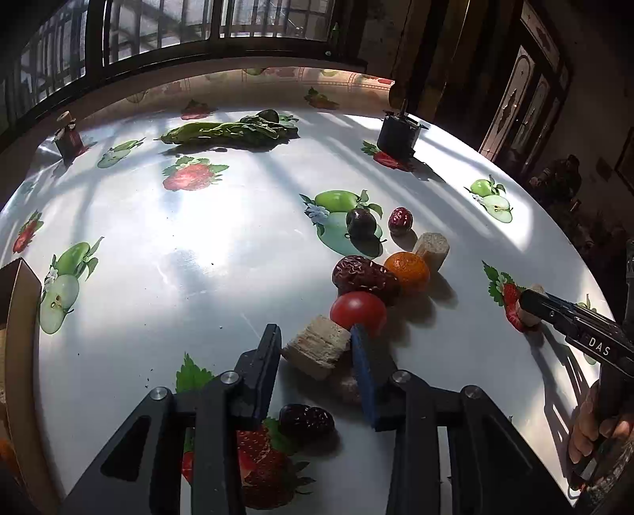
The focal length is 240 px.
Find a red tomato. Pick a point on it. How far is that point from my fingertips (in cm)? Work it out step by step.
Where the fingertips would meet: pixel (315, 330), depth ≈ 13.1 cm
Red tomato: pixel (358, 313), depth ≈ 12.8 cm
Forward = object depth - fingertip depth = 12.8 - 13.1 = -0.3 cm
Right of the fingertips ≈ 2.3 cm
Down from the fingertips ≈ -1.0 cm
Straight-line distance = sqrt(forward^2 + right^2 + down^2) = sqrt((-0.3)^2 + 2.3^2 + (-1.0)^2) = 2.5 cm
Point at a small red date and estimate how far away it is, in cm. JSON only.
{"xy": [400, 221], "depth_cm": 19.7}
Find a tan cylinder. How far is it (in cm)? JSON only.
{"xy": [432, 247], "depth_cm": 16.4}
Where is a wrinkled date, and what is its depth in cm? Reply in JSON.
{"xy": [364, 279], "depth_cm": 14.2}
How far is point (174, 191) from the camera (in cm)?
20.5
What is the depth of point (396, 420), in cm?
6.2
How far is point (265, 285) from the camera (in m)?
0.157
